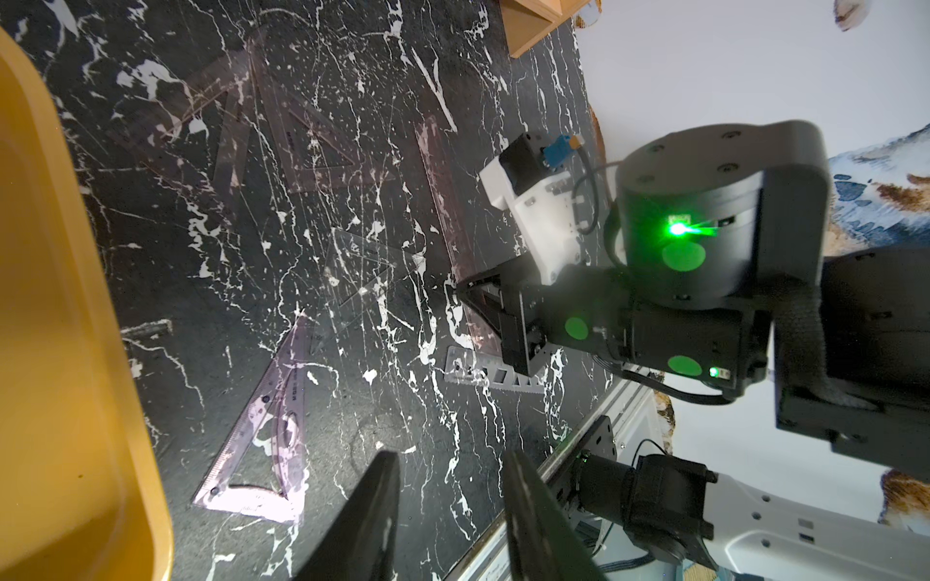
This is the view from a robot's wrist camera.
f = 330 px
Q1. Select false or true: the purple set square at (x=262, y=432) is to the left of the toothed strip at (x=484, y=373).
[a] true [b] false
A1. a

Q2. Relative to the purple set square at (x=262, y=432), is steering to the right a move toward or away from it?
[a] away from [b] toward
A2. a

